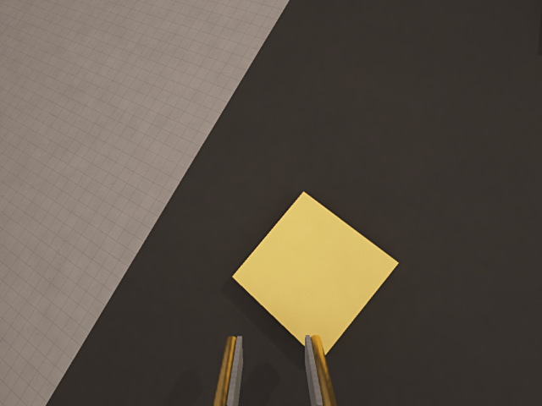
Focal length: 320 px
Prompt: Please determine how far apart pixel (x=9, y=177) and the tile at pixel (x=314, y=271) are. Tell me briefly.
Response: approx 123.8 centimeters

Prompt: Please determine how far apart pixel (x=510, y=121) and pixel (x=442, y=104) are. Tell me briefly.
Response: approx 3.1 centimeters

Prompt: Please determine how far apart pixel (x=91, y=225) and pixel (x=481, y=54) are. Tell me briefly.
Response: approx 98.2 centimeters

